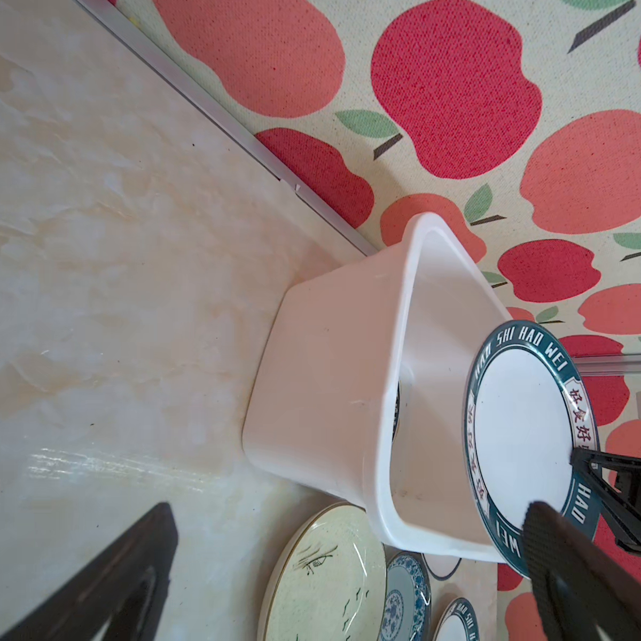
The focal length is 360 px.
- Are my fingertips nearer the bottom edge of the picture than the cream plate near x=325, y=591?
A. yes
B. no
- B
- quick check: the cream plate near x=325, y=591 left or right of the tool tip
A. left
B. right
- A
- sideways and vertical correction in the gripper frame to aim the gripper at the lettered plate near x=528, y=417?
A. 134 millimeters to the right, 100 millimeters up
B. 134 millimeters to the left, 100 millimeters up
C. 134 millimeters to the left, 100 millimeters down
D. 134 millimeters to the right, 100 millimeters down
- D
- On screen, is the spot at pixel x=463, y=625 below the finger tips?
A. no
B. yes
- B
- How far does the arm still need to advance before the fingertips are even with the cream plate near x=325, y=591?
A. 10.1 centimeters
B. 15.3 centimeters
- B
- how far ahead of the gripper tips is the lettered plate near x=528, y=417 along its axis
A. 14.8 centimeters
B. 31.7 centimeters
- A
